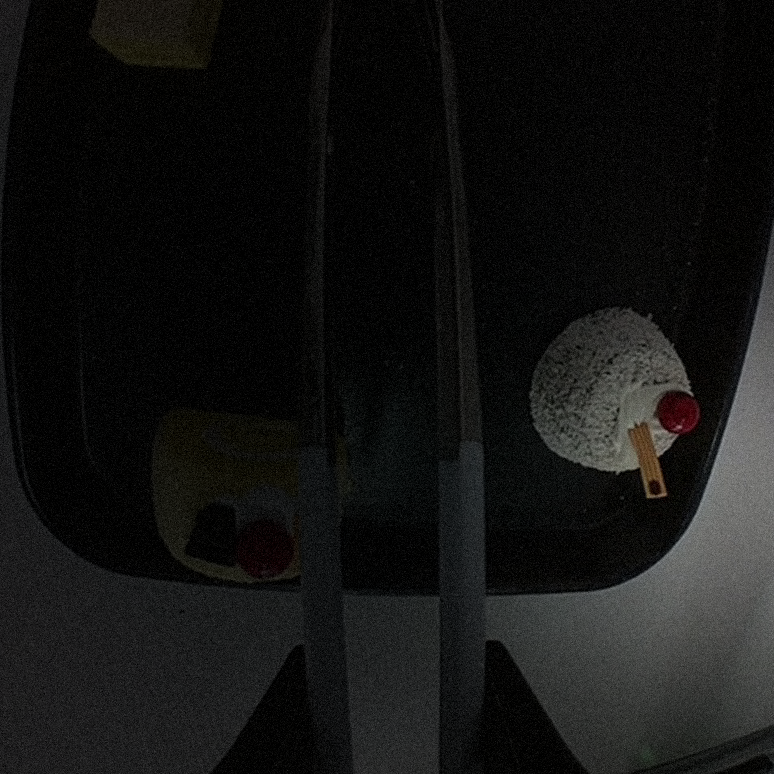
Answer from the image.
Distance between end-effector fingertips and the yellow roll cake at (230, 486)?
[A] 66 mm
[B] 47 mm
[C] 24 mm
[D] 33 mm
[A] 66 mm
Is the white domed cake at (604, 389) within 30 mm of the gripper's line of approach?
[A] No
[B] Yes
[A] No
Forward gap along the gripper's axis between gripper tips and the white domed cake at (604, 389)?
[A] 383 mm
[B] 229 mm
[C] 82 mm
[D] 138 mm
[C] 82 mm
